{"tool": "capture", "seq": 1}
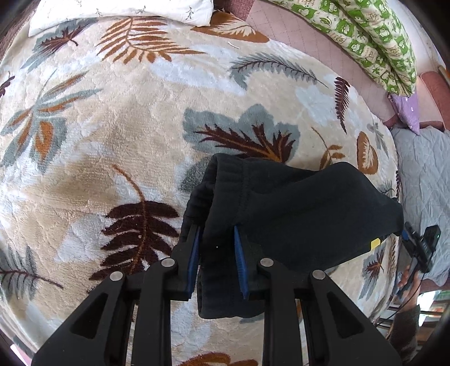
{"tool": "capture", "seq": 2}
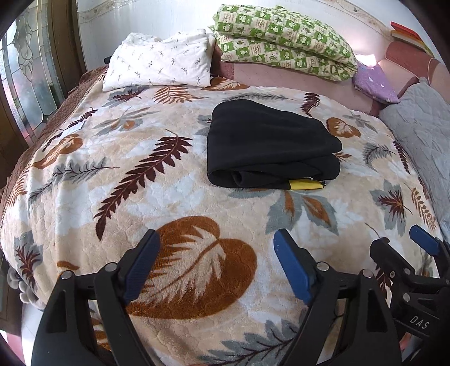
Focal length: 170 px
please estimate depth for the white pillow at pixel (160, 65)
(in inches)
16.9
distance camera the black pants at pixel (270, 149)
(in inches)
8.5
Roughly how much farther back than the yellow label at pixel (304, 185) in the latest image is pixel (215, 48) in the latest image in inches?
10.6
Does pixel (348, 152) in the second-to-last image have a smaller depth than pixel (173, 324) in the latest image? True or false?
false
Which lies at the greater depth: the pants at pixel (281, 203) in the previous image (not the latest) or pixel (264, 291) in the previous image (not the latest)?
pants at pixel (281, 203) in the previous image (not the latest)
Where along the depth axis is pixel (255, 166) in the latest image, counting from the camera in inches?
8.3
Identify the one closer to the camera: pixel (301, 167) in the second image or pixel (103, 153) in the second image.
pixel (301, 167) in the second image
